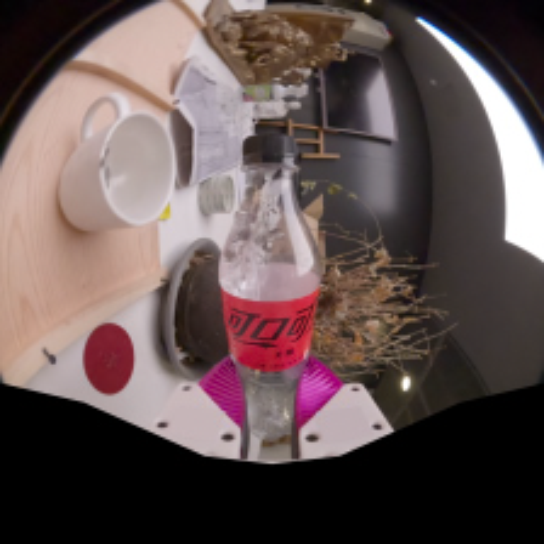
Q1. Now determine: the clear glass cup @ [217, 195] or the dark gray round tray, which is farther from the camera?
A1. the clear glass cup

